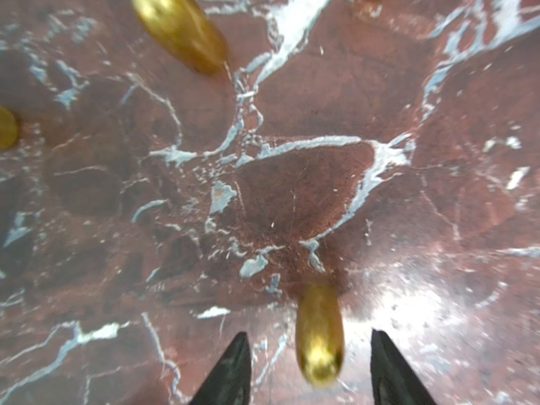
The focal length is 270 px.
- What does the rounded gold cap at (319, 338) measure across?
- 1.8 cm.
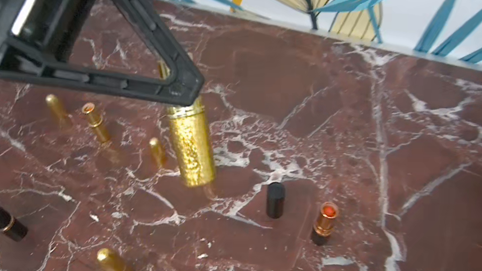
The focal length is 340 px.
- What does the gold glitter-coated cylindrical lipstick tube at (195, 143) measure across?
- 1.8 cm.
